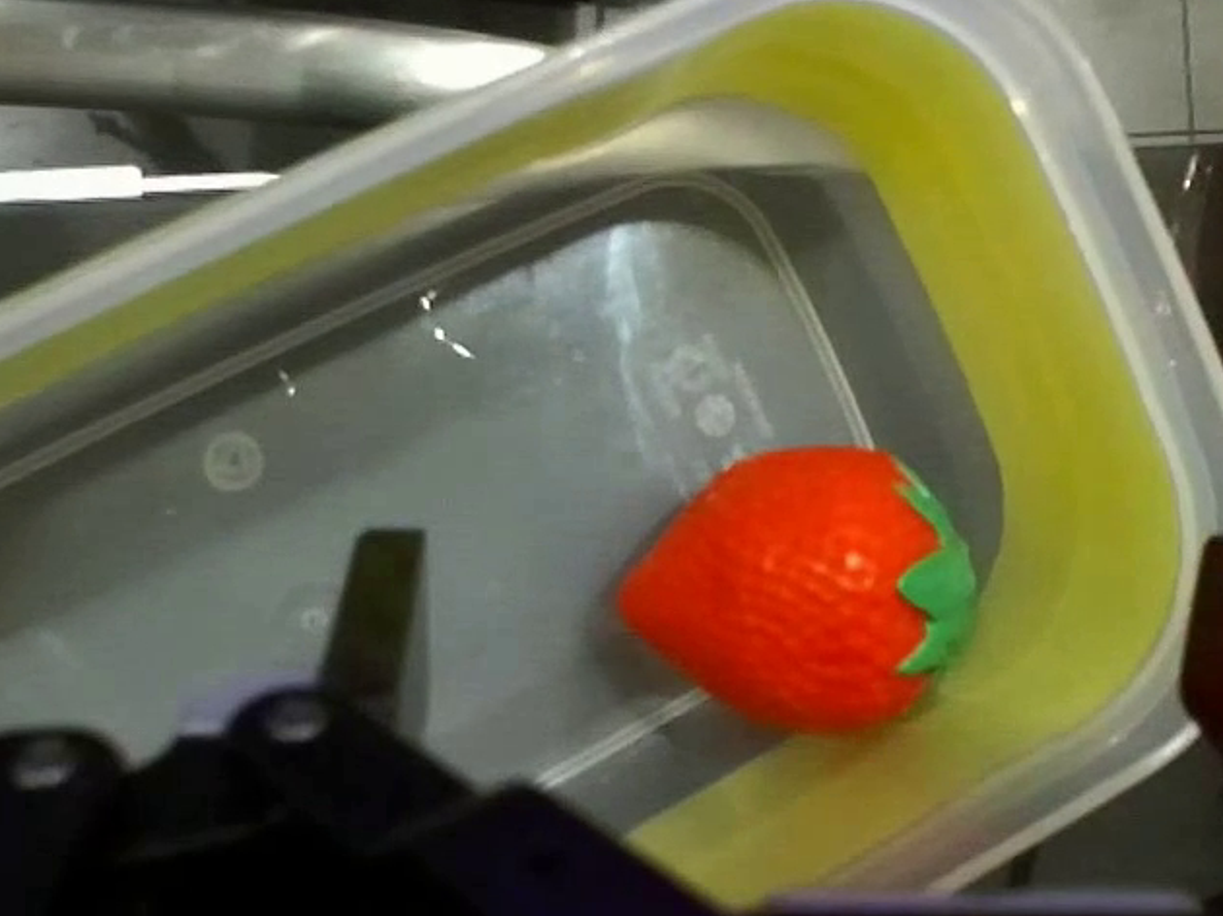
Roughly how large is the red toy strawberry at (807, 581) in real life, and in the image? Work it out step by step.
Real span ≈ 4.2 cm
Edge pixels: (702, 492), (929, 686)
Apparent span = √((929 − 702)² + (686 − 492)²) = 299 px
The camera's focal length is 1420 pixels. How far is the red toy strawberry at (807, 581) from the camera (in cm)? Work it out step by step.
Distance = focal length × real span ÷ apparent span = 1420 × 4.2 ÷ 299 = 19.9 cm
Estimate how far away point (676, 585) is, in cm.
20.8
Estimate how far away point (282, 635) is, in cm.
22.7
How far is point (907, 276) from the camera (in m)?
0.235
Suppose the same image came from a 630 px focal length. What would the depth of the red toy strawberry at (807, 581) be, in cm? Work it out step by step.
Distance = focal length × real span ÷ apparent span = 630 × 4.2 ÷ 299 = 8.8 cm
